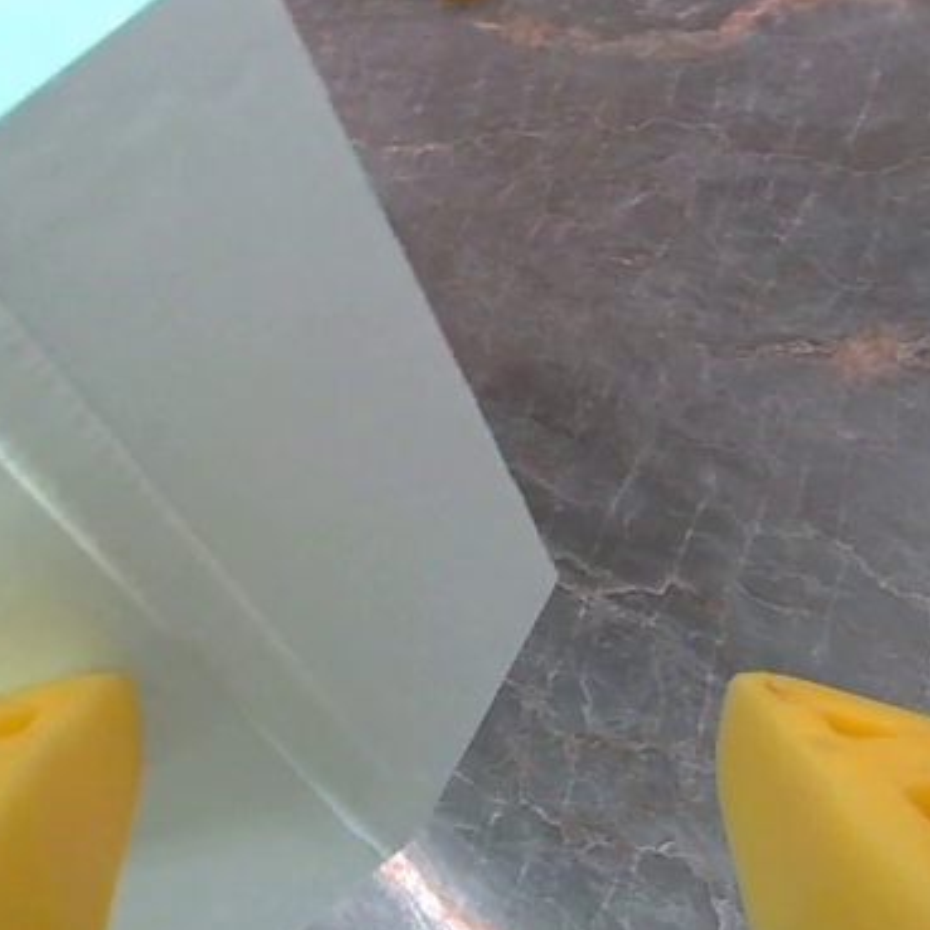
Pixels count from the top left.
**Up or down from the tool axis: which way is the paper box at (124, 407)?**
Up.

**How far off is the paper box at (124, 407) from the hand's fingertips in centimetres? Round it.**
About 4 cm.

